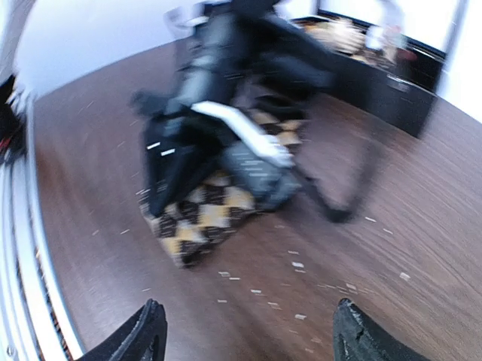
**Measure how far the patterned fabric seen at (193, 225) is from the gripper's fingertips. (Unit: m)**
0.135

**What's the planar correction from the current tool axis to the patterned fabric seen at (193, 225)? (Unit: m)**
left by 0.047; down by 0.037

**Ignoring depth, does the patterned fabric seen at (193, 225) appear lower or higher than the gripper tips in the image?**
higher

